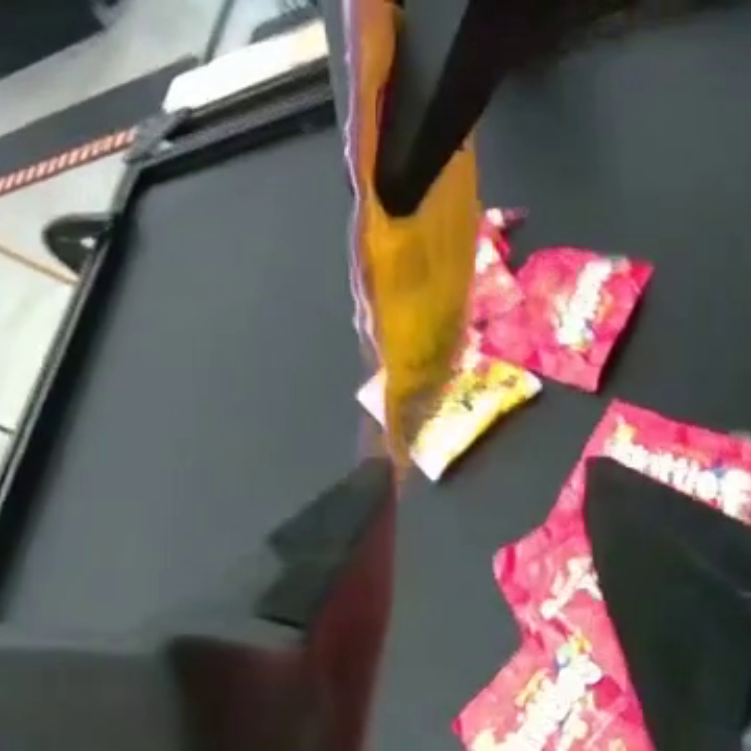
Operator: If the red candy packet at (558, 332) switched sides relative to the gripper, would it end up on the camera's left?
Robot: yes
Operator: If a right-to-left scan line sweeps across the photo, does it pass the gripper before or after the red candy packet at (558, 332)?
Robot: after
